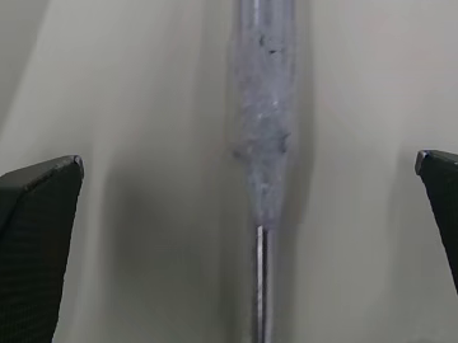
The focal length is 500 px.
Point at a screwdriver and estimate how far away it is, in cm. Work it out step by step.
Position in the image: (263, 55)
Edges: (236, 145), (290, 146)
Apparent span = sqrt((290 - 236)**2 + (146 - 145)**2) = 54 px
Real span ~ 1.2 cm
Depth = focal length * real span / apparent span = 500 * 1.2 / 54 = 11.1 cm
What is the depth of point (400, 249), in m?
0.105
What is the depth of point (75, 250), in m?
0.106
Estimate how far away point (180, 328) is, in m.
0.102
